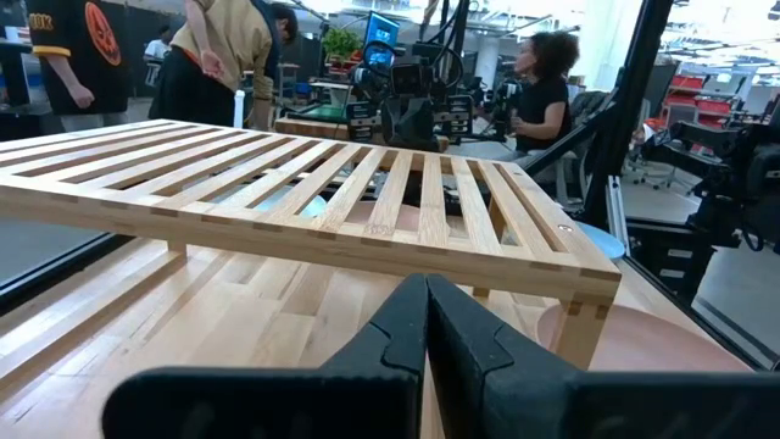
The z-distance from the camera to the pink plate near (x=646, y=343) is 42.1 cm.
On the wrist cam picture, the pink plate near (x=646, y=343) is away from where the fingers aim, vertically, by 20.9 cm down.
The TCP must translate sideways to align with the pink plate near (x=646, y=343), by 26.2 cm right.
